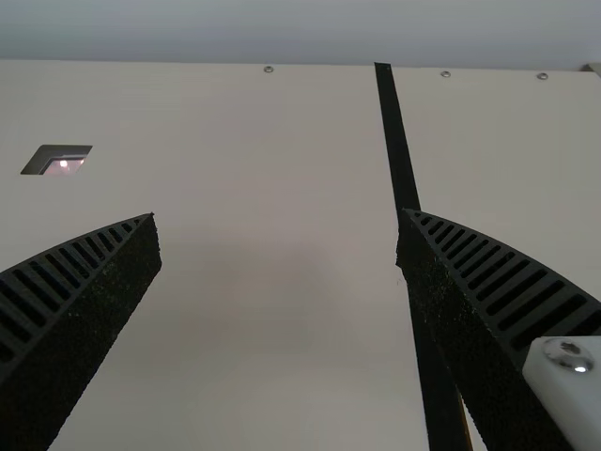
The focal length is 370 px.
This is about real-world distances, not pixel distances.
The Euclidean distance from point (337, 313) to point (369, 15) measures 45.9 cm.
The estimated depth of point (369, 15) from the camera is 54.4 cm.
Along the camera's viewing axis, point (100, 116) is 46.8 cm out.
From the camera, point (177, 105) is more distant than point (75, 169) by 7.1 cm.
